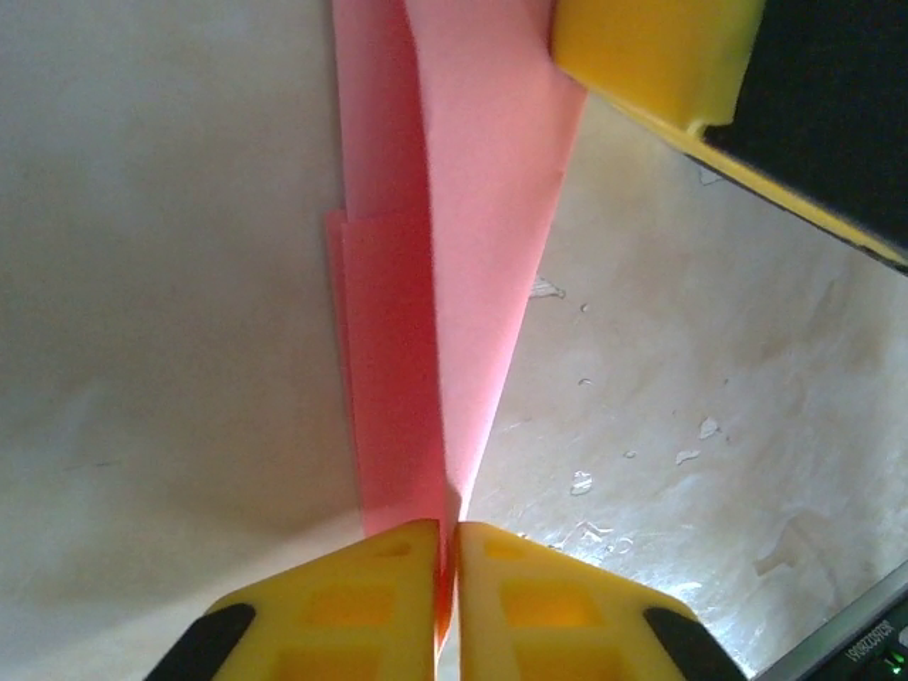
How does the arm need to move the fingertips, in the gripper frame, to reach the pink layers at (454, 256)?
Right by 0.0 in, up by 1.7 in and forward by 0.8 in.

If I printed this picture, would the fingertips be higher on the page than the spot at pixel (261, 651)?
Yes.

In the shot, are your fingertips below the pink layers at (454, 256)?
Yes.

